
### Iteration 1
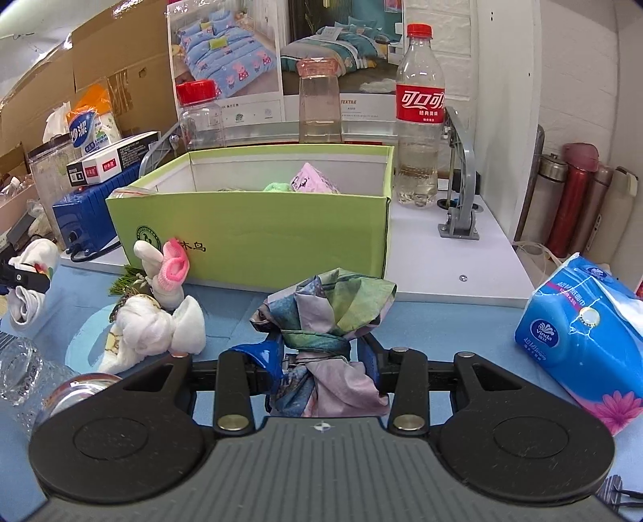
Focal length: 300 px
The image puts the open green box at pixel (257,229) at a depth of 0.227 meters.
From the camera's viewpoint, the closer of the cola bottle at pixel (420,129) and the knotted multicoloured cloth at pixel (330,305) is the knotted multicoloured cloth.
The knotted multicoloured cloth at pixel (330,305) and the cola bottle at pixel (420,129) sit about 0.295 meters from each other.

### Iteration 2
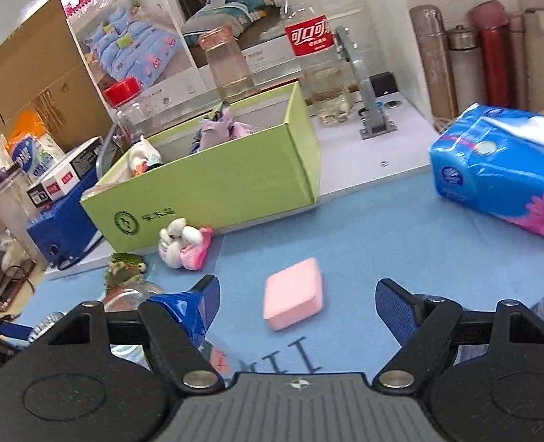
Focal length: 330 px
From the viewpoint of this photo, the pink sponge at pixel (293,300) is 0.246 meters away.
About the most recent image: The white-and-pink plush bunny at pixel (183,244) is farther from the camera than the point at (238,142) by 0.053 meters.
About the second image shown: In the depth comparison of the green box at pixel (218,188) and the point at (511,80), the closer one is the green box at pixel (218,188).
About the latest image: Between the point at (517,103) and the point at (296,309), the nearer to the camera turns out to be the point at (296,309).
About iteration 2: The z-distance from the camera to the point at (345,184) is 0.350 meters.
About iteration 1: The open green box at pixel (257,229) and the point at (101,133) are 0.526 meters apart.
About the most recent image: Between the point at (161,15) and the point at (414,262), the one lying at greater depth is the point at (161,15).
